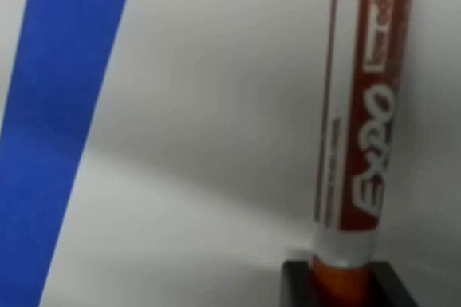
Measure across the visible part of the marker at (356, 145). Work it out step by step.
Actual size ≈ 1.7 cm
Edge pixels: (320, 140), (389, 150)
Size in pixels = sqrt((389 - 320)^2 + (150 - 140)^2) = 70 px
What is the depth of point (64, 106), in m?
0.16
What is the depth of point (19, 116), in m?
0.17
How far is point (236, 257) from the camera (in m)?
0.19
